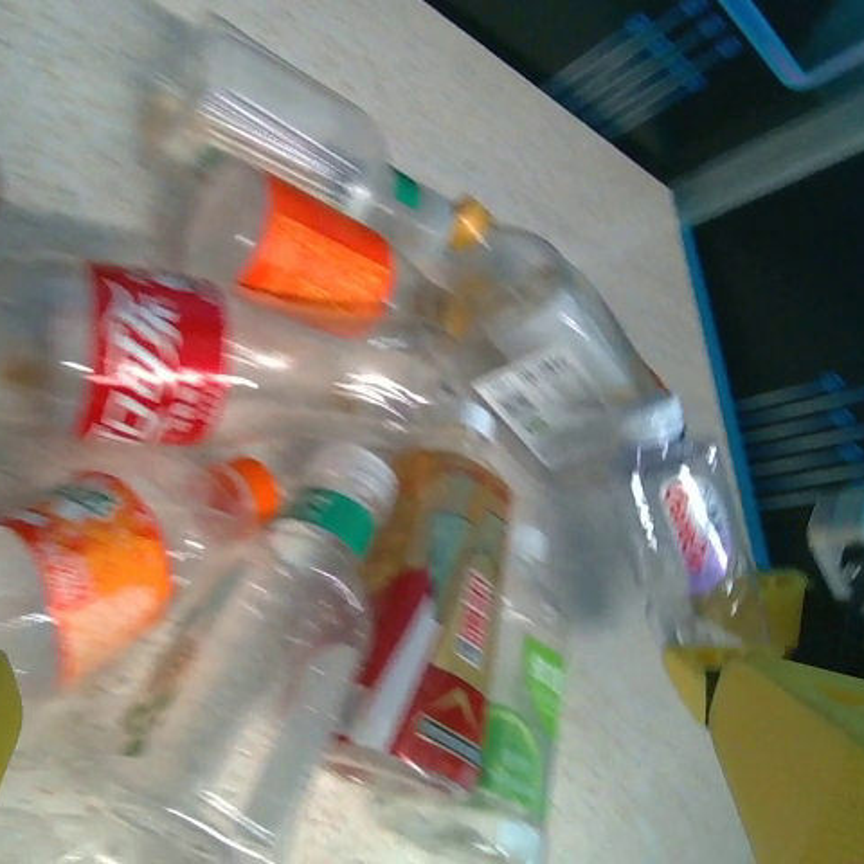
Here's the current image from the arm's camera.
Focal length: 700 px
Prompt: Putting the white cap @ (x=342, y=467) into the spot the bottle @ (x=211, y=787) currently occupies means moving it which way in the image, right or left?
Response: left

Prompt: If a strip of tape covers one side edge of the picture far enough to hide the white cap @ (x=342, y=467) but not the bottle @ (x=211, y=787), which edge is it on: right or left?
Response: right

Prompt: Would the white cap @ (x=342, y=467) have a bigger row number than the bottle @ (x=211, y=787) in an image array where row 0 is the top?
Response: no

